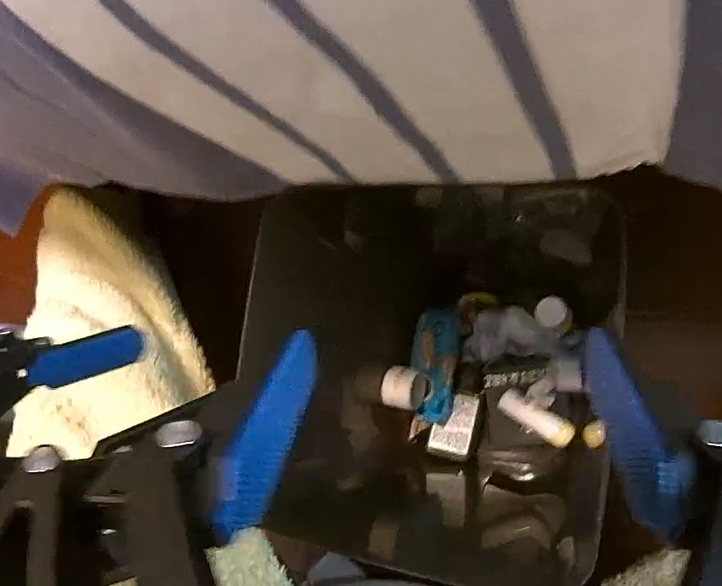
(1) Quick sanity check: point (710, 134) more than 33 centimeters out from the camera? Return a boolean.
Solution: false
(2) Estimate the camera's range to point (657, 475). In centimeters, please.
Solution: 6.9 centimeters
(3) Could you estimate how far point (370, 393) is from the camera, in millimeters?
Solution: 414 millimeters
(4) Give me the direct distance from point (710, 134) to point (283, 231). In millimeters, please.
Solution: 232 millimeters
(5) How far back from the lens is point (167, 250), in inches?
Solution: 21.2 inches
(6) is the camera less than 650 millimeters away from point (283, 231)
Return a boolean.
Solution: true
